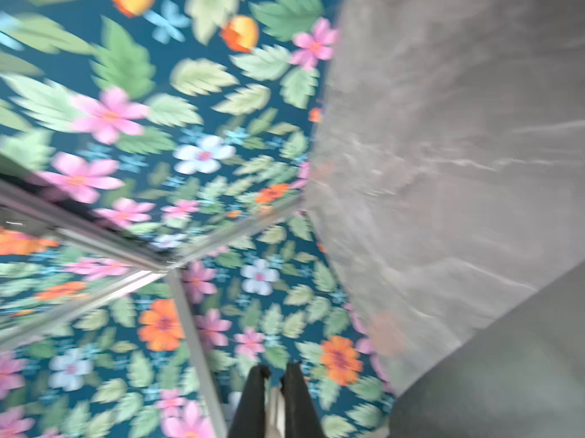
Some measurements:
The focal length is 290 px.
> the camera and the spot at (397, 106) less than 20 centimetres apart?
No
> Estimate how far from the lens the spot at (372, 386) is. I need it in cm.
69.4 centimetres
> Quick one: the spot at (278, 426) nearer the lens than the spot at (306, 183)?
Yes
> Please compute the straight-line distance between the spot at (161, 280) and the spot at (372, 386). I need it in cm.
57.2 centimetres
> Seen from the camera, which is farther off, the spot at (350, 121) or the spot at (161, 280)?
The spot at (161, 280)
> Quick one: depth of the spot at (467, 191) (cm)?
22.8 centimetres
